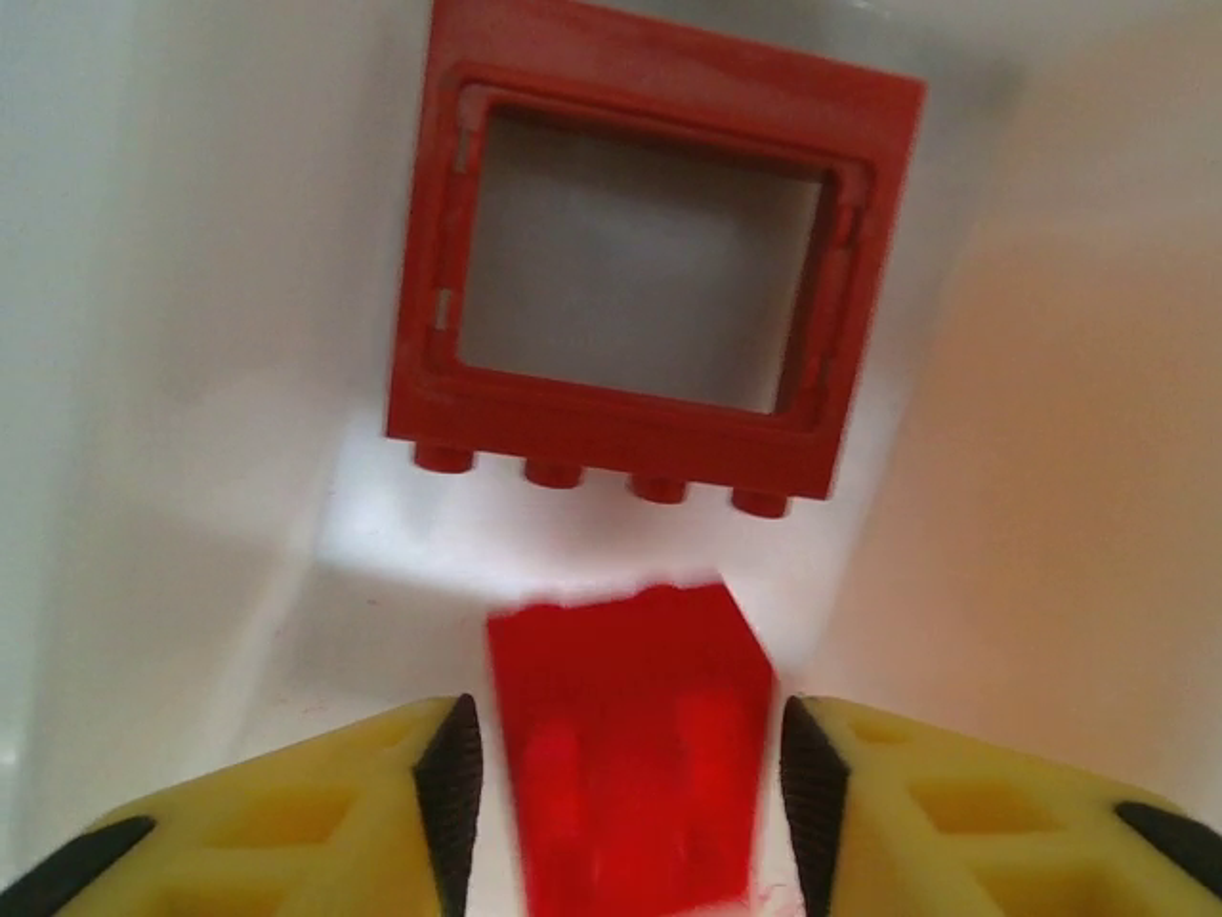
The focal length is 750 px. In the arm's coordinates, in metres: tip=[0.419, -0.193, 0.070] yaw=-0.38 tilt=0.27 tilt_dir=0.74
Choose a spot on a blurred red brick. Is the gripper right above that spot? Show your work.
Blurred red brick: pixel (631, 736)
Going straight down, the gripper lands at: (631, 729)
Gap right in the image ≈ -0.001 m
Gap up in the image ≈ -0.001 m
Image right, in the arm's axes = (cos(yaw), sin(yaw)) = (cos(-0.38), sin(-0.38)) = (0.929, -0.371)
Image up, in the arm's axes = (-sin(yaw), cos(yaw)) = (0.371, 0.929)
Move = gap right × image right + gap up × image up = -0.001 × (0.929, -0.371) + (-0.001) × (0.371, 0.929) = (-0.001, -0.001) m
Goal = tip + move = (0.419, -0.193) + (-0.001, -0.001) = (0.418, -0.194) m
Length of the move = √((-0.001)² + (-0.001)²) = 0.001 m
Lined up (within 0.02 m)? 0.001 < 0.02, so yes
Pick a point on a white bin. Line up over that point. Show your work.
White bin: pixel (172, 383)
Going straight down, the gripper lands at: (631, 729)
Gap right in the image ≈ -0.074 m
Gap up in the image ≈ 0.042 m
Image right, in the arm's axes = (cos(yaw), sin(yaw)) = (cos(-0.38), sin(-0.38)) = (0.929, -0.371)
Image up, in the arm's axes = (-sin(yaw), cos(yaw)) = (0.371, 0.929)
Move = gap right × image right + gap up × image up = -0.074 × (0.929, -0.371) + 0.042 × (0.371, 0.929) = (-0.053, 0.066) m
Goal = tip + move = (0.419, -0.193) + (-0.053, 0.066) = (0.366, -0.127) m
Length of the move = √((-0.053)² + 0.066²) = 0.085 m
Lined up to begin with (within 0.02 m)? 0.085 ≥ 0.02, so no
